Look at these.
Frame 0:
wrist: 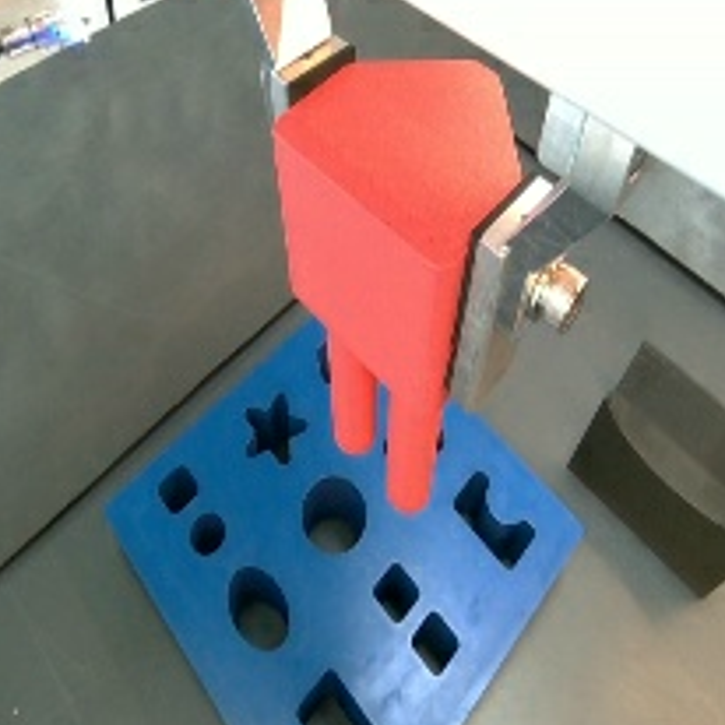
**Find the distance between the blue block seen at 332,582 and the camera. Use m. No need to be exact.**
0.34

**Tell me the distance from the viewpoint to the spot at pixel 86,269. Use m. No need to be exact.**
0.40

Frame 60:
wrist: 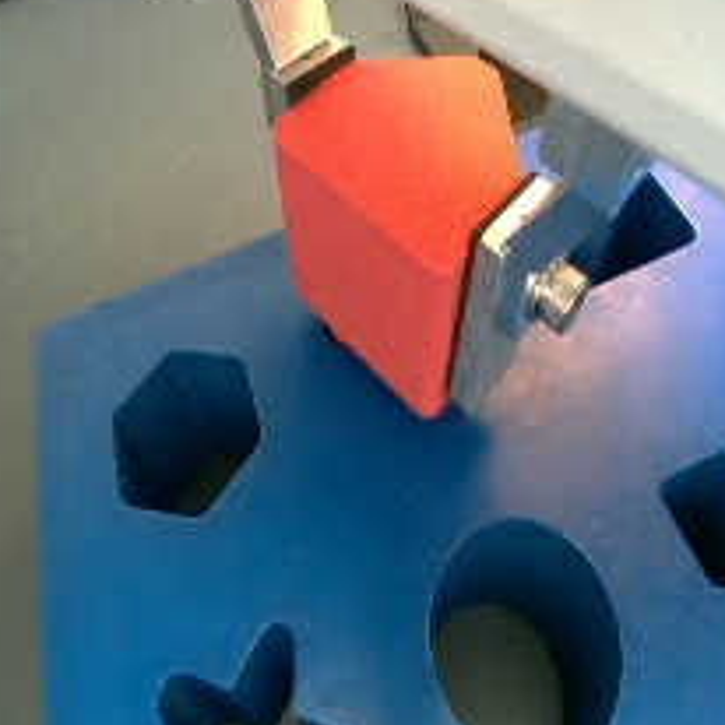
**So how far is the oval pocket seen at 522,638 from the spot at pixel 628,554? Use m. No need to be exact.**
0.05

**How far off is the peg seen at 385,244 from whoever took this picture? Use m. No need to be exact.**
0.12

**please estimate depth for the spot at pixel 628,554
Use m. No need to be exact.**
0.13

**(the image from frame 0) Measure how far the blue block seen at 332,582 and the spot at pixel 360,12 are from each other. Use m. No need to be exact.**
0.40

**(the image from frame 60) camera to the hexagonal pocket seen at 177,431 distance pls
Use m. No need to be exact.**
0.18

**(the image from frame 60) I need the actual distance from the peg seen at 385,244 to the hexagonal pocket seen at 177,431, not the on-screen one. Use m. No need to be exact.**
0.10

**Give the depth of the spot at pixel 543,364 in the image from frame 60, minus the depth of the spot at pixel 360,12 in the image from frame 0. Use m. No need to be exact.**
-0.37

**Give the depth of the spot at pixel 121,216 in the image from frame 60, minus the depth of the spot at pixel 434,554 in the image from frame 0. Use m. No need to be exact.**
-0.09

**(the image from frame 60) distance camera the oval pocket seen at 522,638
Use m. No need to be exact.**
0.17

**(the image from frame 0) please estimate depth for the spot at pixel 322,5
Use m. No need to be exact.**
0.14

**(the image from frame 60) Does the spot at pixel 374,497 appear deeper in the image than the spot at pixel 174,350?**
No

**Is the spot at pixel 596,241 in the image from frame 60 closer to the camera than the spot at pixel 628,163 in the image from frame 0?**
No

